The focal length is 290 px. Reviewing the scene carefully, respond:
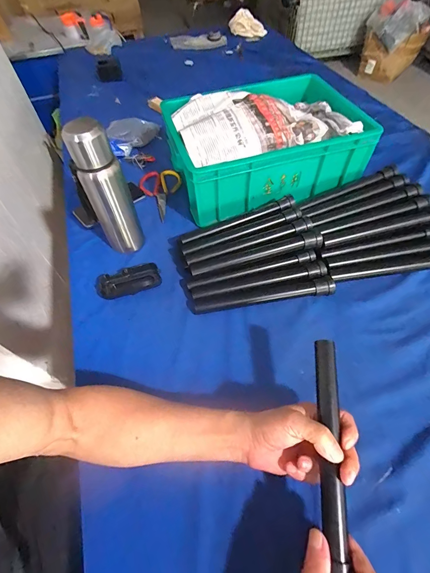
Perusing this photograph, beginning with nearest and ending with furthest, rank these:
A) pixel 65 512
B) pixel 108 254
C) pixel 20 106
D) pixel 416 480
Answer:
pixel 416 480
pixel 65 512
pixel 108 254
pixel 20 106

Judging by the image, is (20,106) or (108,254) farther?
(20,106)

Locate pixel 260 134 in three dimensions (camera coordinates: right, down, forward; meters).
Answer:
(0.090, -0.303, 0.573)

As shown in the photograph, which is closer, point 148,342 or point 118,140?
point 148,342

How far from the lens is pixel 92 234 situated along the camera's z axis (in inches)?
24.40

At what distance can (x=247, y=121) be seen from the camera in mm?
581

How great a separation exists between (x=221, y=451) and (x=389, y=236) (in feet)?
1.597

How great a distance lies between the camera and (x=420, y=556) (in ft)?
1.064

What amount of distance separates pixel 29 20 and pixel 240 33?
0.997 metres

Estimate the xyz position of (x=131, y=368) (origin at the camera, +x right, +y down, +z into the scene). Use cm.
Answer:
(-13.4, 13.1, 46.0)

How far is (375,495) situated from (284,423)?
0.159 meters

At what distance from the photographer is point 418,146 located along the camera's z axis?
0.756 m

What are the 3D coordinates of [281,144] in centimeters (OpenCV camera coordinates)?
(13.4, -28.9, 58.4)

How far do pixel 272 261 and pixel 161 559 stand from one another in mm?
447

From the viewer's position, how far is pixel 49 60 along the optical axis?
1258 mm

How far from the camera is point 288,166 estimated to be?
56.7cm

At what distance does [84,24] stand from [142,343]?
1.562m

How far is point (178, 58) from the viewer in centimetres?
111.5

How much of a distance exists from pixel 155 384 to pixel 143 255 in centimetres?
26.3

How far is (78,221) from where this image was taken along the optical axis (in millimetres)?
632

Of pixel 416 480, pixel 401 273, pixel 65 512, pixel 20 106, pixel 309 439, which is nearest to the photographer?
pixel 309 439

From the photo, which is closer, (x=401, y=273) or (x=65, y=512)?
(x=65, y=512)

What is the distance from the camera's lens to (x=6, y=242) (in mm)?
884
